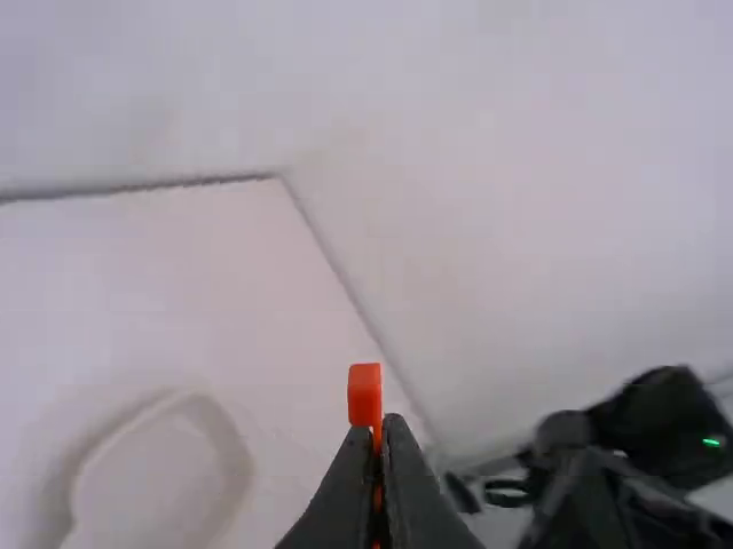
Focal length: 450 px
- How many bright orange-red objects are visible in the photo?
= One orange-red object.
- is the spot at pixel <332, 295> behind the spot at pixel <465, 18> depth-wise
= Yep
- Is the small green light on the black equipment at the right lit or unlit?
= The small green light is lit.
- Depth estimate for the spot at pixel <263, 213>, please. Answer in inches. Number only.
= 33.7
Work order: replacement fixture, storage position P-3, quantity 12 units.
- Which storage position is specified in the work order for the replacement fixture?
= The specified storage position is P-3.
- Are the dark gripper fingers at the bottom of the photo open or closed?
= Closed, or very nearly so.
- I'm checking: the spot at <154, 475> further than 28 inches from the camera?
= Nope
